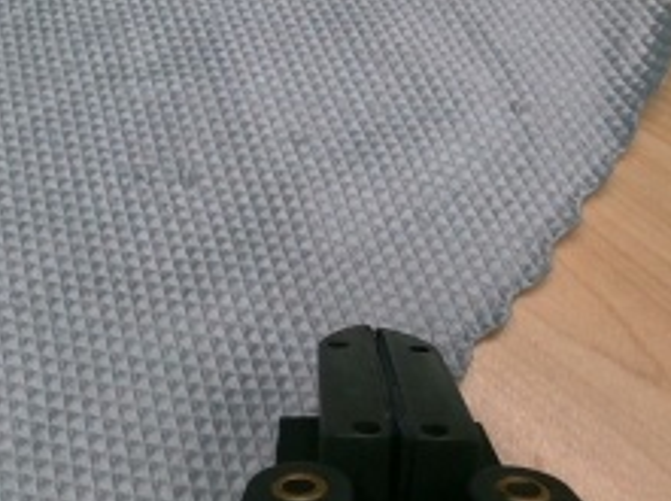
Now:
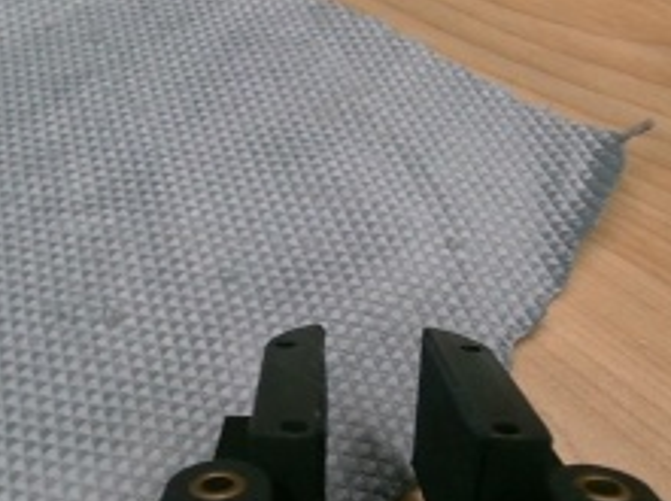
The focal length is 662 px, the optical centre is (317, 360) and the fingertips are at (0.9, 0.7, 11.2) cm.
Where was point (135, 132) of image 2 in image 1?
[192, 0]
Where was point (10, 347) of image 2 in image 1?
[90, 207]
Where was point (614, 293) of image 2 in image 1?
out of view
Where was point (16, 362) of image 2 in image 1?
[97, 221]
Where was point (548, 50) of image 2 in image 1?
out of view
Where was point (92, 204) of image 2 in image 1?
[156, 71]
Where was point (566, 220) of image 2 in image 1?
[630, 83]
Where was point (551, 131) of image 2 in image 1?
out of view
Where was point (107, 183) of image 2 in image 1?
[169, 51]
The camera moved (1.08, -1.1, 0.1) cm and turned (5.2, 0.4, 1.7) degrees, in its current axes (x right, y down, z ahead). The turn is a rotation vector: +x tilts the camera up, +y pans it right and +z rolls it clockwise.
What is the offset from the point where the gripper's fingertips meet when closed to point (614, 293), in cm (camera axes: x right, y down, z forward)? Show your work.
In image 1: out of view, so can't triangulate
Depth by eye ≈ 13.9 cm
Right of the camera = (x - centre x) * depth / focal length = (614 - 317) * 13.9 / 662 = 6.2 cm
Down from the camera = (y - centre y) * depth / focal length = (293 - 360) * 13.9 / 662 = -1.4 cm
Offset = (right, down, depth) - fingertips = (6.2, -1.4, 13.9) - (0.9, 0.7, 11.2) = (5.3, -2.1, 2.7) cm
If I closed now, would that point be between the fingertips? no
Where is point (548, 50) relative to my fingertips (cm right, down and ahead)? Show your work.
In image 1: out of view, so can't triangulate
Depth by eye ≈ 17.7 cm
Right of the camera = (x - centre x) * depth / focal length = (548 - 317) * 17.7 / 662 = 6.2 cm
Down from the camera = (y - centre y) * depth / focal length = (50 - 360) * 17.7 / 662 = -8.3 cm
Offset = (right, down, depth) - fingertips = (6.2, -8.3, 17.7) - (0.9, 0.7, 11.2) = (5.3, -9.0, 6.5) cm
If I closed now, would that point be between the fingertips? no
